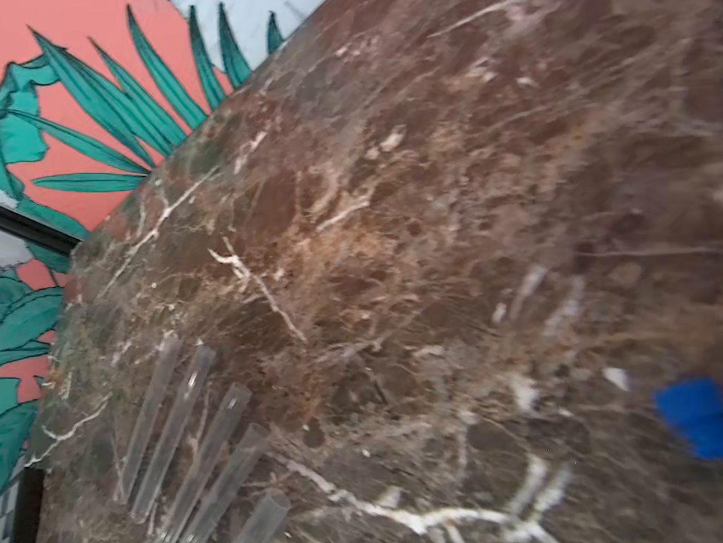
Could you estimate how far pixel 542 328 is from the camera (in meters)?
0.217

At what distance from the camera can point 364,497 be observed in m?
0.235

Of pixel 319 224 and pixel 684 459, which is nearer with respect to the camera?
pixel 684 459

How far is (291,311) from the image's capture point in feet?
1.037

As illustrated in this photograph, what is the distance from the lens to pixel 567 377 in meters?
0.205

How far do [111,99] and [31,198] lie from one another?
0.269 m

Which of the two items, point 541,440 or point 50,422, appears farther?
point 50,422

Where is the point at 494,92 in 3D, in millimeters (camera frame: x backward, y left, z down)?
(-277, -62, -83)

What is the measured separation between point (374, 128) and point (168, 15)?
0.281 m

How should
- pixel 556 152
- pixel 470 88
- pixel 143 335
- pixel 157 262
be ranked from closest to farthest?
pixel 556 152 < pixel 470 88 < pixel 143 335 < pixel 157 262

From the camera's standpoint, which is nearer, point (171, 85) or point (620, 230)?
point (620, 230)

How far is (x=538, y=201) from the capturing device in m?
0.240

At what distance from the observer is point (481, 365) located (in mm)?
227

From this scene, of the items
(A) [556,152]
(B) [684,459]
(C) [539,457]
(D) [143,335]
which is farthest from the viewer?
(D) [143,335]

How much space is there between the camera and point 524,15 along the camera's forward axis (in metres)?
0.283

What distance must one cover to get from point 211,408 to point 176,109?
1.198ft

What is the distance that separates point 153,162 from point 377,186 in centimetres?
43.4

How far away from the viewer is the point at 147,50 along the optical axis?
0.486 m

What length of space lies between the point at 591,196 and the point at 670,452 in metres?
0.096

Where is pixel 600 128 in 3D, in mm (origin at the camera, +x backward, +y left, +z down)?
(-236, -93, -53)

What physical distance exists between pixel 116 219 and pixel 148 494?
1.311ft

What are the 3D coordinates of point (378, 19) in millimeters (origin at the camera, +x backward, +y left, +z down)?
(-363, -6, -161)

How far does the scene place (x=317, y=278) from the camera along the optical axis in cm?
31.3
